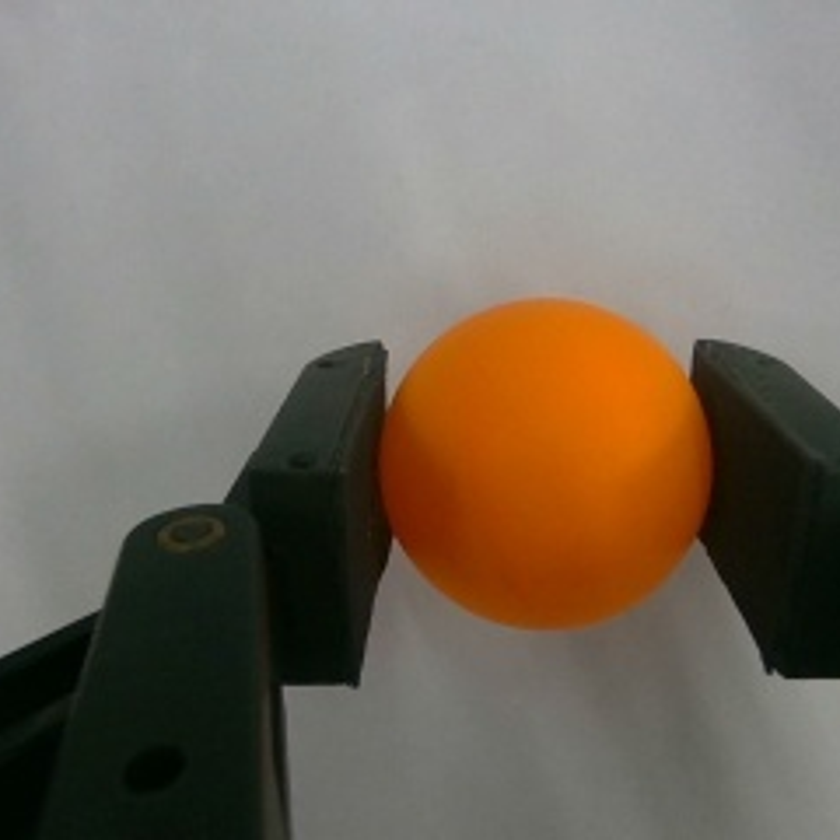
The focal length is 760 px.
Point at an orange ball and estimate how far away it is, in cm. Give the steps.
Pixel: (544, 456)
Endpoints: (544, 302), (544, 628)
Size in pixels = 628 − 302 = 326 px
Physical size ≈ 3.8 cm
Depth = focal length × physical size / size in pixels = 760 × 3.8 / 326 = 8.9 cm
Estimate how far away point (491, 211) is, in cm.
12.1
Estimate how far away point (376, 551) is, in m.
0.090
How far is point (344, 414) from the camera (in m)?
0.083
